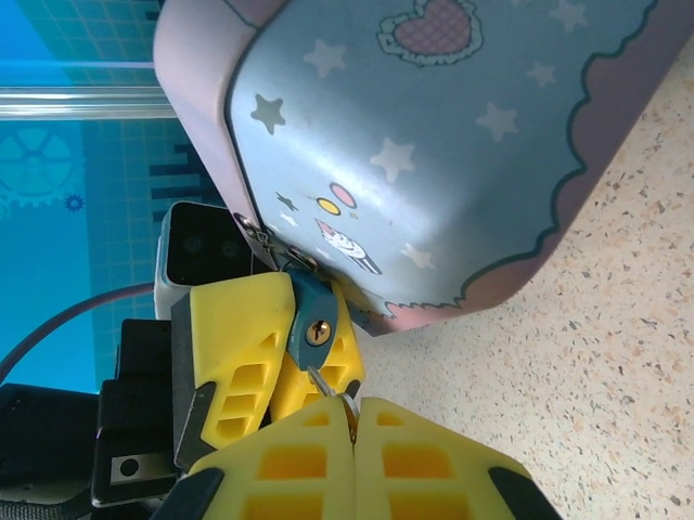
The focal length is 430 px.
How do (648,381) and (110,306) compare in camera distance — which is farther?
(110,306)

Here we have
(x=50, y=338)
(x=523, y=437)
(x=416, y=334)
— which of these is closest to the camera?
(x=523, y=437)

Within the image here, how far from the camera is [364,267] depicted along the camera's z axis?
101mm

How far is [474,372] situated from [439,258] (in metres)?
0.246

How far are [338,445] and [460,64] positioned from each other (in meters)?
0.064

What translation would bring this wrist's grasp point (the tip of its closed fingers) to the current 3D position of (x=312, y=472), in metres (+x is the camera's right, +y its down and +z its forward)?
(-0.008, 0.001, -0.021)

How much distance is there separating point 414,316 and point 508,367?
0.553ft

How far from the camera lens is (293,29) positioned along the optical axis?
6.7 cm

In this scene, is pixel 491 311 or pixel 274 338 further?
pixel 491 311

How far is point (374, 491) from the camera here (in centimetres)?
5.8

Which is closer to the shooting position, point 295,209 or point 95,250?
point 295,209

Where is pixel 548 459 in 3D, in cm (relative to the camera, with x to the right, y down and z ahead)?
(10.7, 10.4, 22.4)

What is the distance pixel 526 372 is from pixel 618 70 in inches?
7.99

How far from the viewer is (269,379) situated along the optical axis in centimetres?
13.3

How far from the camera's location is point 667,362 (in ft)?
0.506

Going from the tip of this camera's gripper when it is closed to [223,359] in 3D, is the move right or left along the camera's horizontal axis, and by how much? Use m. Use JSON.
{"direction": "left", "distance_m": 0.037}

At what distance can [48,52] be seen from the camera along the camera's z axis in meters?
0.631

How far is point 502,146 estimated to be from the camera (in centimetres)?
6.3

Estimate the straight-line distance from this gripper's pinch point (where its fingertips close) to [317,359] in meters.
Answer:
0.039

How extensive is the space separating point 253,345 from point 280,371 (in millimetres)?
24

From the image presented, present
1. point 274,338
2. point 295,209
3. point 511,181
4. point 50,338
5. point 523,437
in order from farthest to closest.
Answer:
point 50,338
point 523,437
point 274,338
point 295,209
point 511,181

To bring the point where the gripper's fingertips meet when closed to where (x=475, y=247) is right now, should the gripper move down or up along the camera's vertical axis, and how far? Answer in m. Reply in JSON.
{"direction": "up", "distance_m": 0.037}

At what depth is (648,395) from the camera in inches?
6.41

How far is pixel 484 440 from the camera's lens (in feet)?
0.948

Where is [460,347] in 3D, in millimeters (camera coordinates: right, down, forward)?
(82, 61, 312)

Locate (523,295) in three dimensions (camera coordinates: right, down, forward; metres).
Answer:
(0.096, 0.017, 0.233)

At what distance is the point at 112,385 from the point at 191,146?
697mm
